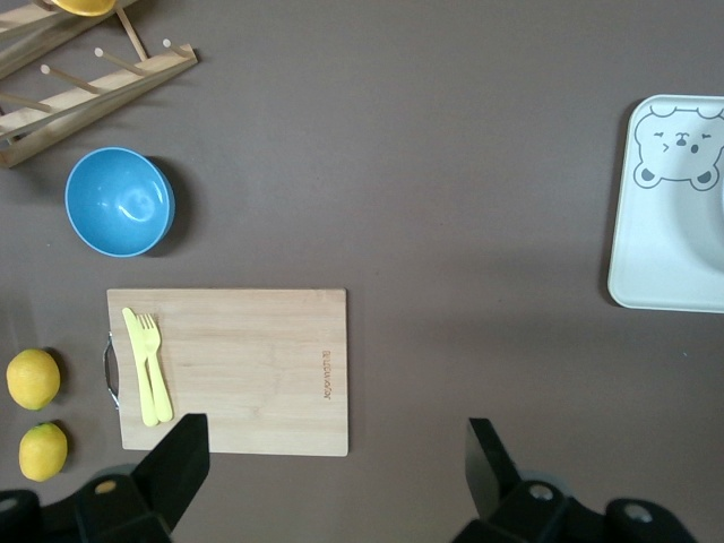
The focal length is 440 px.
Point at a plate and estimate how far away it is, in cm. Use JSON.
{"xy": [668, 255], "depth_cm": 56.2}
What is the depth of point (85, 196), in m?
0.553
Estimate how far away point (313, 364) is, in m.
0.599
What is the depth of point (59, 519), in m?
0.102
